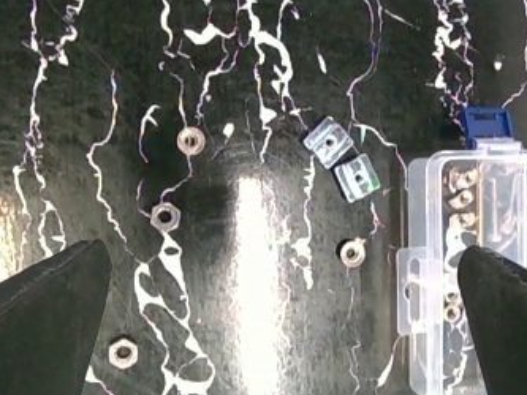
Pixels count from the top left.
> To slide the small round nut @ (x=350, y=253) toward the centre of the photo, which side of it should I push, left or right?
A) left B) right
B)
> If a reach ended at the small round nut @ (x=350, y=253) instead of the blue latch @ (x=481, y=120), which way must the arm go to fix it, right or left?
A) right B) left
A)
> Viewing the camera frame correctly, on which side of the gripper is the blue latch, right or left?
A) right B) left
A)
